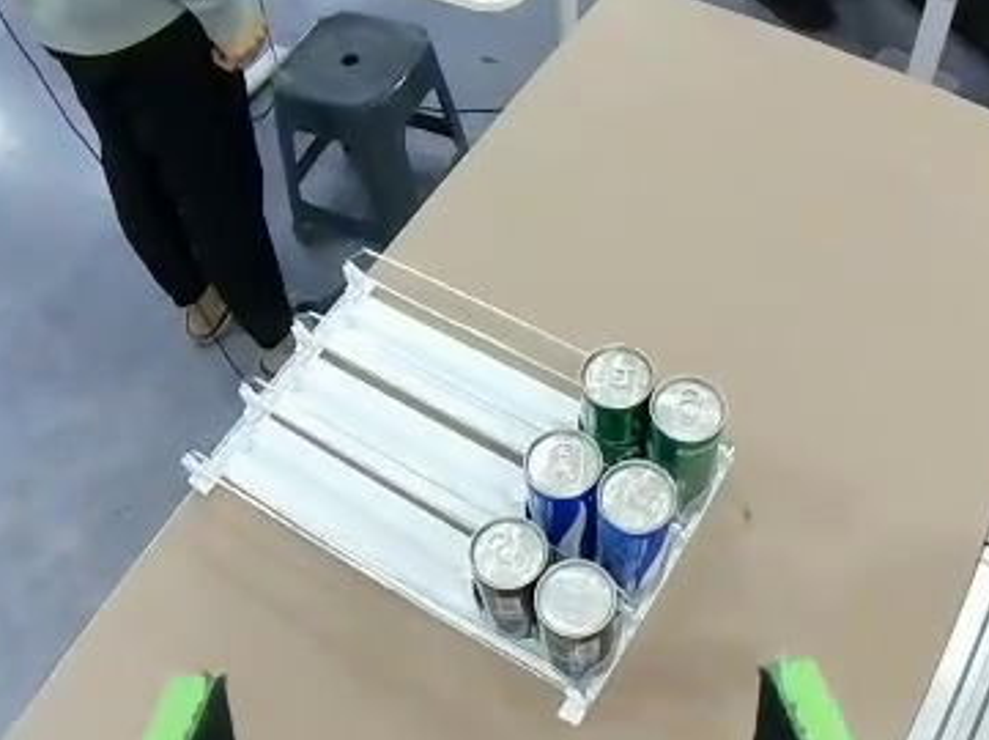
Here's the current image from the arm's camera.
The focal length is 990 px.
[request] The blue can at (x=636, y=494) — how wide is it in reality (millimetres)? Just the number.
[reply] 46
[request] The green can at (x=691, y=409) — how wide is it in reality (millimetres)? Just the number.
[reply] 46
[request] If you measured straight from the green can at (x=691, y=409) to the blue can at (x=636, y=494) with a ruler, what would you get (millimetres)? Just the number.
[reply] 73
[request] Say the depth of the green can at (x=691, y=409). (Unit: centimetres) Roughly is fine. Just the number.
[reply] 65
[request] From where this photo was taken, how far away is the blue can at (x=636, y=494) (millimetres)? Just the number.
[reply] 623
